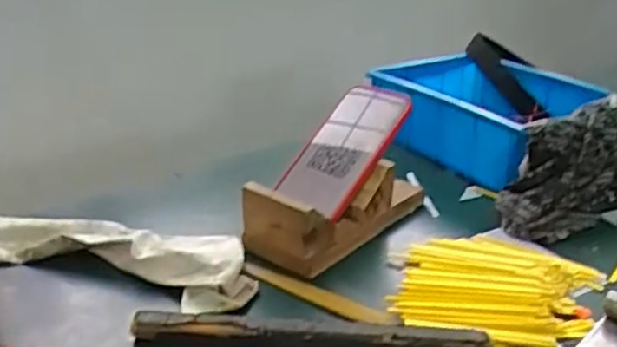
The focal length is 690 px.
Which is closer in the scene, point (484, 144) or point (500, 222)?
point (500, 222)

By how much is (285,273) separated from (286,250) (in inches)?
0.83

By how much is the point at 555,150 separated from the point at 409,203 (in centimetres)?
15.2

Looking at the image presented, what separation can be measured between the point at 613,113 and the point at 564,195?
12.2cm

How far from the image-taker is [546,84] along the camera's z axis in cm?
93.0

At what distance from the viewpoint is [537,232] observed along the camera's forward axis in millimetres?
672

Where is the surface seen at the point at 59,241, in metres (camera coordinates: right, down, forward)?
(-0.219, 0.060, 0.600)

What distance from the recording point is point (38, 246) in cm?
59.9

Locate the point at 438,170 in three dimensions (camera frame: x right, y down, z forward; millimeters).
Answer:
(151, -3, 816)

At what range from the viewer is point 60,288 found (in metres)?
0.60

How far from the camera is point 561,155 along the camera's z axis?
0.69 m

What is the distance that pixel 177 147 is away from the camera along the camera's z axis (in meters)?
1.13

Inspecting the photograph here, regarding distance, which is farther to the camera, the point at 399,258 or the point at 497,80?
the point at 497,80

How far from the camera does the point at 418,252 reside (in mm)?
618

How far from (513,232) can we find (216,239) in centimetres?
28.4

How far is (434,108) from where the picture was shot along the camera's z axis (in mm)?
795

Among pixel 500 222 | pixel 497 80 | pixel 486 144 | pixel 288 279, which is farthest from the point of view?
pixel 497 80

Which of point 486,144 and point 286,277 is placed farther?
point 486,144

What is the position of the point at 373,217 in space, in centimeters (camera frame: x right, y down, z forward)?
(6.2, 4.2, 66.5)

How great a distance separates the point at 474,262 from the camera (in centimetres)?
60.7

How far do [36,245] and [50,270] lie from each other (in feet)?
0.09

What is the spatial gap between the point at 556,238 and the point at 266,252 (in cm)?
28.0

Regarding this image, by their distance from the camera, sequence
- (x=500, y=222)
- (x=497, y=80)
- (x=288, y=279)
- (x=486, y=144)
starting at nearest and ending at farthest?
(x=288, y=279), (x=500, y=222), (x=486, y=144), (x=497, y=80)
